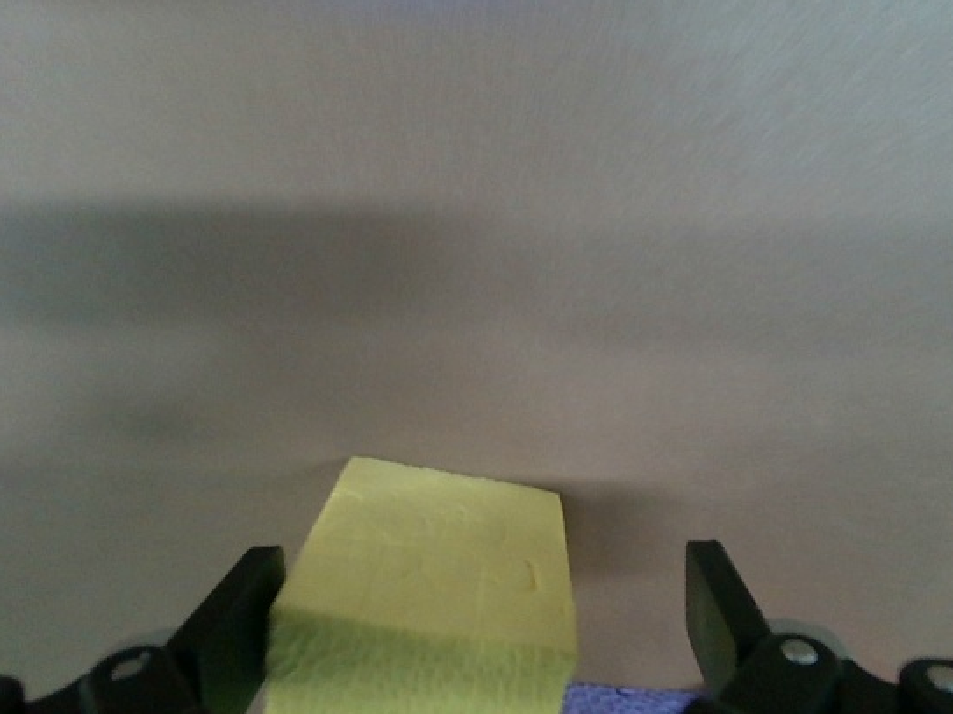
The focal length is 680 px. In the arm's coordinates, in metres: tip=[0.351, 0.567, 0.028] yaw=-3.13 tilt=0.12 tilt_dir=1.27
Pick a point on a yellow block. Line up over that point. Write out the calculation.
Yellow block: pixel (434, 581)
Where the gripper would land: (489, 551)
Error right in the picture ≈ -0.009 m
Error up in the picture ≈ 0.006 m (as if seen from straight overhead; perspective puts the point's pixel below the landing spot)
Picture right, in the arm's axes = (cos(yaw), sin(yaw)) = (cos(-3.13), sin(-3.13)) = (-1.000, -0.012)
Picture up, in the arm's axes = (-sin(yaw), cos(yaw)) = (0.012, -1.000)
Move = error right · picture right + error up · picture up = -0.009 · (-1.000, -0.012) + 0.006 · (0.012, -1.000) = (0.009, -0.006) m
Target = tip + move = (0.351, 0.567) + (0.009, -0.006) = (0.360, 0.561) m
Length of the move = √(0.009² + (-0.006)²) = 0.011 m
Lined up to begin with (within 0.02 m)? 0.011 < 0.02, so yes
